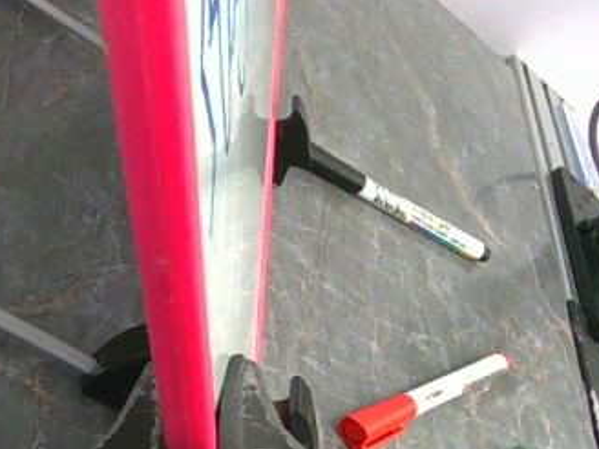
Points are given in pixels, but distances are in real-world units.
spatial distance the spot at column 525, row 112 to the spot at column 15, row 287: 58.5 cm
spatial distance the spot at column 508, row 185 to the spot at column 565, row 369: 16.3 cm
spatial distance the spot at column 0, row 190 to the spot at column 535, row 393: 29.1 cm
